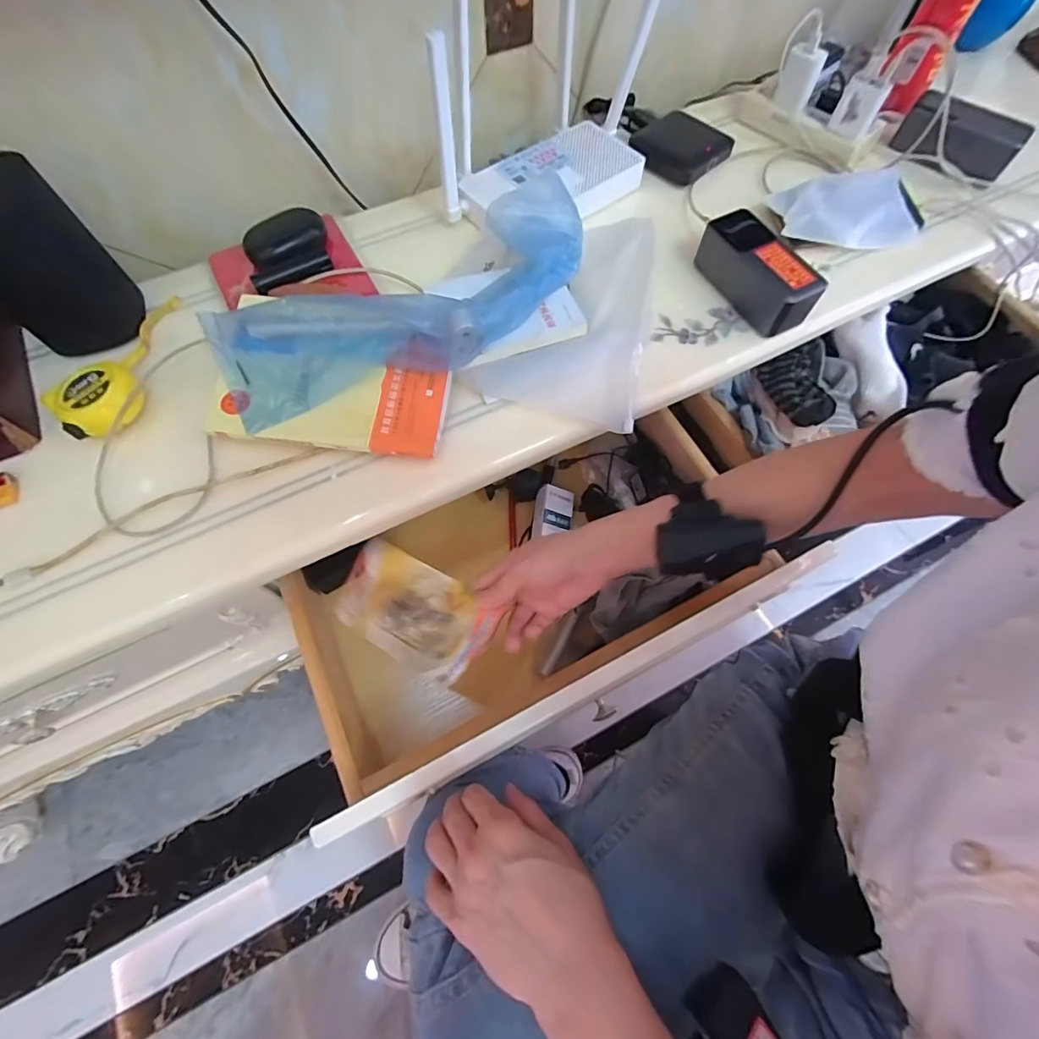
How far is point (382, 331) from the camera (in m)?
0.405
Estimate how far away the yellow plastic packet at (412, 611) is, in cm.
43.5
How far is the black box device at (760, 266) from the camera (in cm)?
49.9
